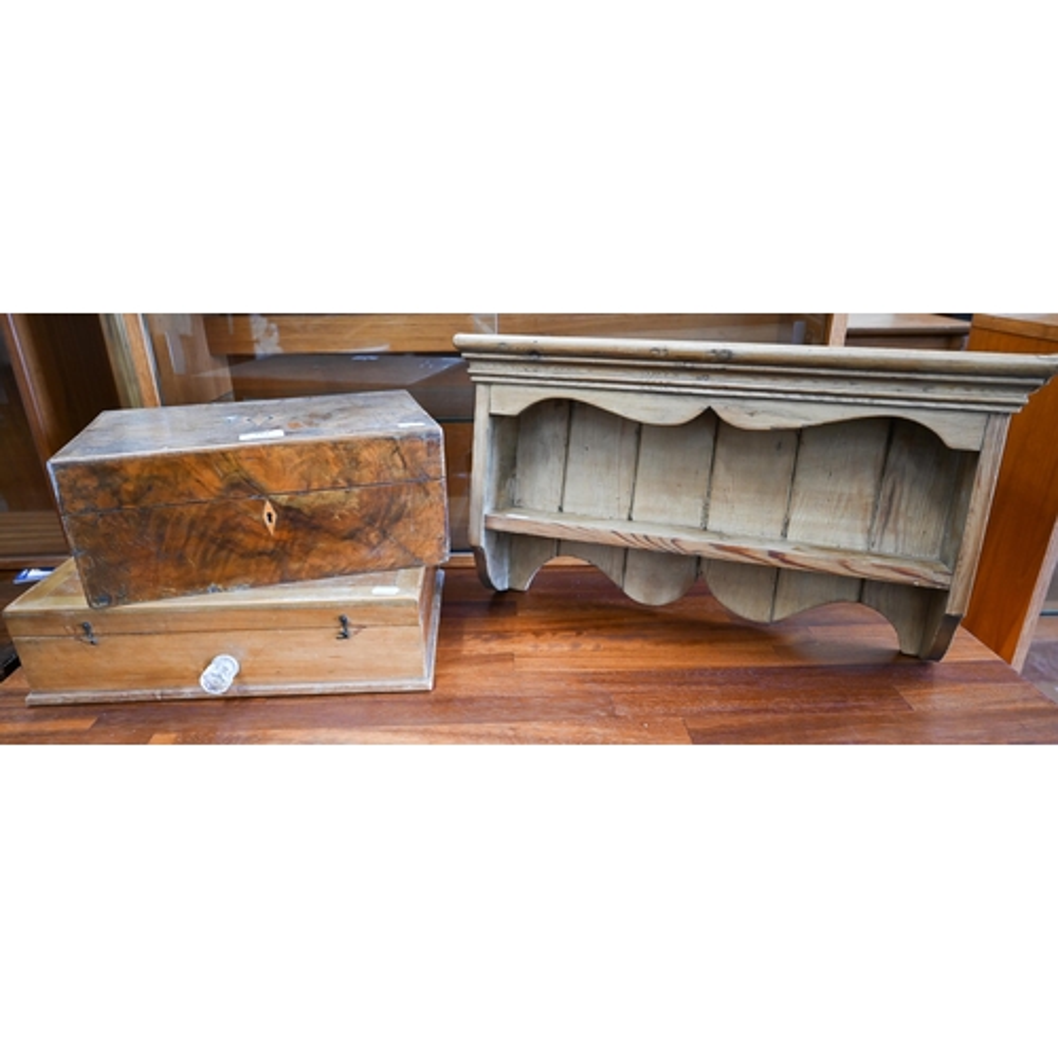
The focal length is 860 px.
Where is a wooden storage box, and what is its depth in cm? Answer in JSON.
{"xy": [252, 496], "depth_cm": 77.0}
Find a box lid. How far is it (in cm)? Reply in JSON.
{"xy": [248, 449], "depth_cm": 75.6}
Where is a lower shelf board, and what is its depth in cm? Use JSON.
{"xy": [722, 546], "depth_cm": 80.5}
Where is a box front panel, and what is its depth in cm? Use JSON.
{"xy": [250, 654], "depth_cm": 78.5}
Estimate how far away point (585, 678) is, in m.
0.828
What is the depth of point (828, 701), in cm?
79.2
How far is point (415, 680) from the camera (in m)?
0.805
